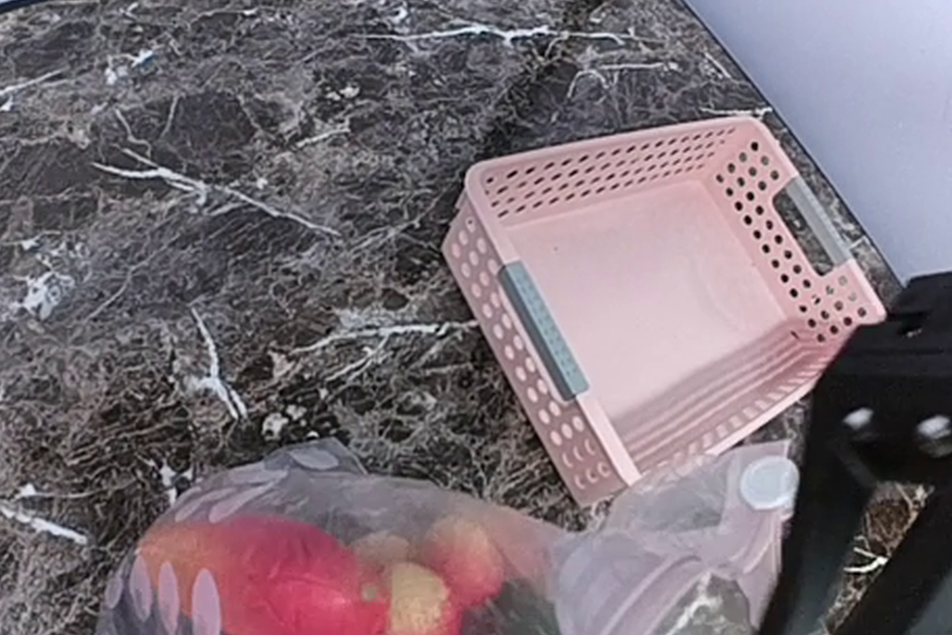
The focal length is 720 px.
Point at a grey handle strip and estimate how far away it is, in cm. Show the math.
Pixel: (548, 328)
Endpoints: (507, 265), (577, 396)
Size in pixels = √((577 - 507)² + (396 - 265)²) = 149 px
True size ≈ 7.9 cm
Distance from the camera = focal length × true size / size in pixels = 720 × 7.9 / 149 = 38.2 cm
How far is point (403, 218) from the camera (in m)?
0.47
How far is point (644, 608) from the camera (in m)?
0.09
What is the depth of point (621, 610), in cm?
9.1
